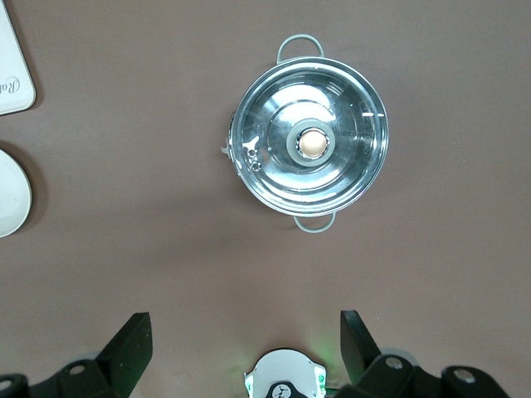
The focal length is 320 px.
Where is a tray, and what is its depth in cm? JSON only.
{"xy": [12, 74], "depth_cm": 60.0}
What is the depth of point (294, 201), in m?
0.51
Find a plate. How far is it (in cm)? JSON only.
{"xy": [11, 195], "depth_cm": 65.7}
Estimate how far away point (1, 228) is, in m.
0.67
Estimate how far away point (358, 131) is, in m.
0.48
